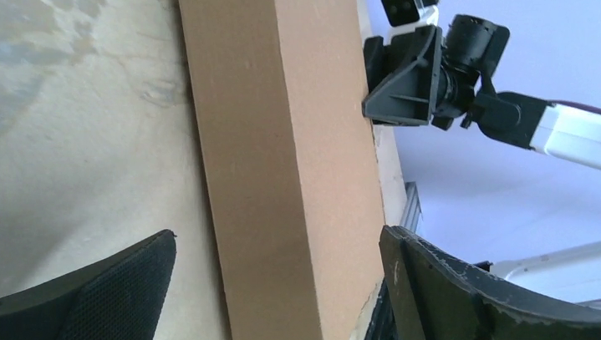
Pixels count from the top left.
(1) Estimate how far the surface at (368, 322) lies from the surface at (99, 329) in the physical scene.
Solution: 42.3 cm
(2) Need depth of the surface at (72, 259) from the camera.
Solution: 15.3 cm
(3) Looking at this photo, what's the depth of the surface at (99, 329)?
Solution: 8.7 cm
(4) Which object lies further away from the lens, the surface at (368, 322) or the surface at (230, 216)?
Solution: the surface at (368, 322)
